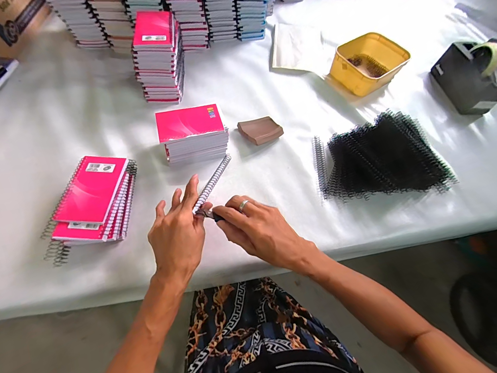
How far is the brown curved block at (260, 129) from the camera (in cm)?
53.2
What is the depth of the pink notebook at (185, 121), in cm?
45.0
